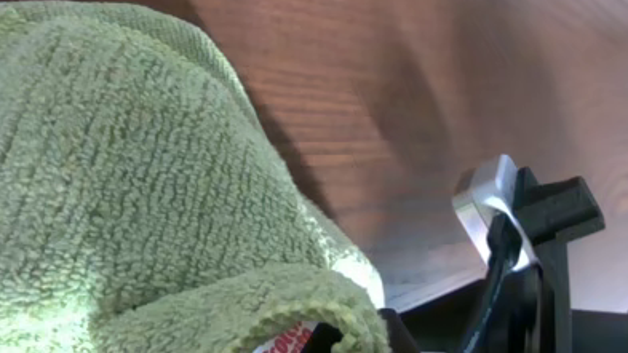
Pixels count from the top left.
Report the depth value at the point at (x=569, y=98). I need it in cm. Number only.

47.2

The point at (x=521, y=37) is how far from the camera? I need it in cm. Number only.

40.5

Relative to the camera, is the point at (x=5, y=313) nearer than the point at (x=553, y=82)?

Yes.

Tell me the distance from the camera to the point at (x=190, y=112). I need it in cm. Number only.

12.6

What's the camera's distance to the point at (x=179, y=272)? I need it in cm. Number only.

11.2

depth of the point at (x=361, y=91)
I need it in cm. Number only.

28.4

